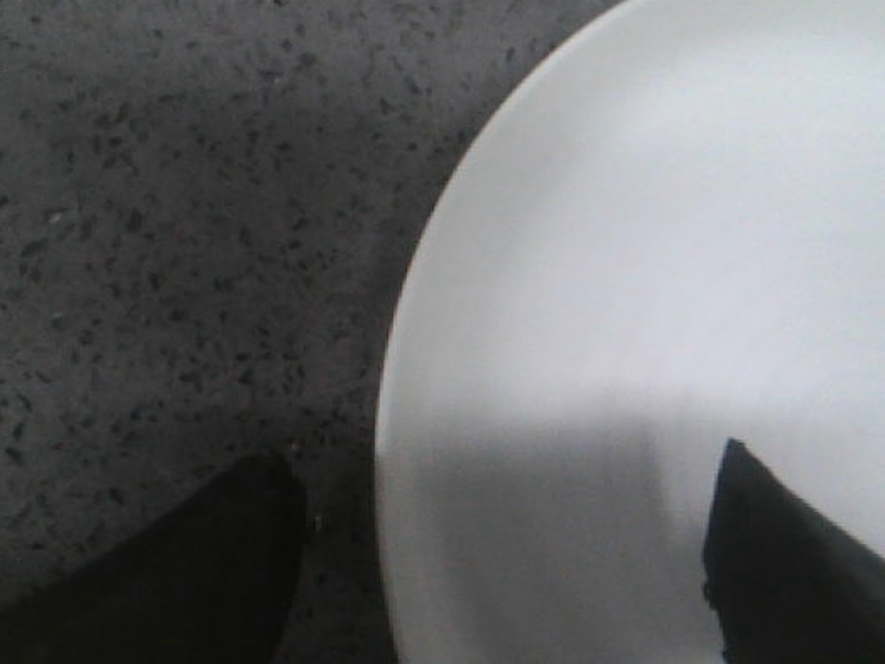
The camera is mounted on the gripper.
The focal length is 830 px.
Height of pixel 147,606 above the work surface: 2.2 inches
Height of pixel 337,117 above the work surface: 0.0 inches
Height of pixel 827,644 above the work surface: 2.6 inches
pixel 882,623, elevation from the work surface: 2.9 inches
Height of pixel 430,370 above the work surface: 0.7 inches
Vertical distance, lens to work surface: 5.7 inches
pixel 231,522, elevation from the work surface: 1.5 inches
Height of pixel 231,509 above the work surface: 1.5 inches
